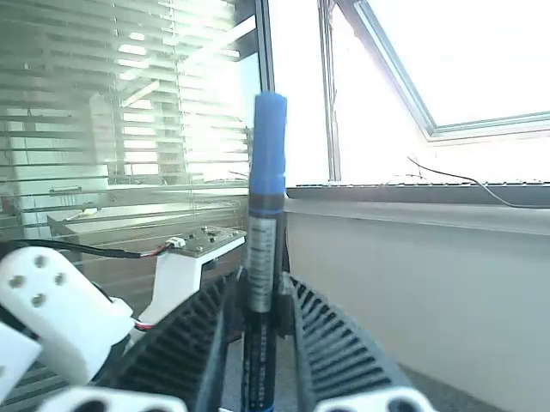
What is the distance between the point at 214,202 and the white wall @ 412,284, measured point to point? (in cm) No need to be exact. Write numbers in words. Forty centimetres.
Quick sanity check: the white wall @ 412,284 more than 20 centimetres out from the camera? Yes.
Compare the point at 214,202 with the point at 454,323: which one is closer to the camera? The point at 454,323.
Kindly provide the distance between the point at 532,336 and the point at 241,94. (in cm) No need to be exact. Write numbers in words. Sixty-three centimetres.
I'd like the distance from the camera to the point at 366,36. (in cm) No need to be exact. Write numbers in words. Eighty-eight centimetres.
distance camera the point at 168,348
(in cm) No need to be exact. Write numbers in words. Nine centimetres.
